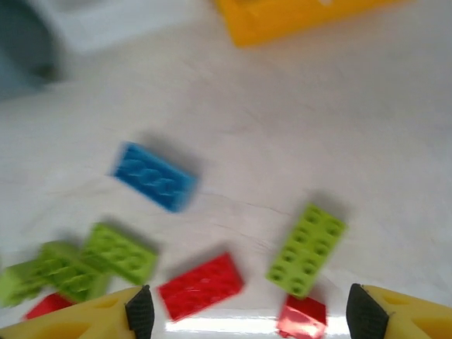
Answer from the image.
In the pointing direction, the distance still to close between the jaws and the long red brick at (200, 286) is 11 centimeters.
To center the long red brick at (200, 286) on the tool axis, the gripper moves 4 centimeters left and 10 centimeters down.
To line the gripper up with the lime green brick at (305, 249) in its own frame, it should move 4 centimeters right and 6 centimeters down.
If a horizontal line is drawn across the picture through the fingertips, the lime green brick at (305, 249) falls above it.
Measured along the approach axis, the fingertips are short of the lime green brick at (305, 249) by 10 centimeters.
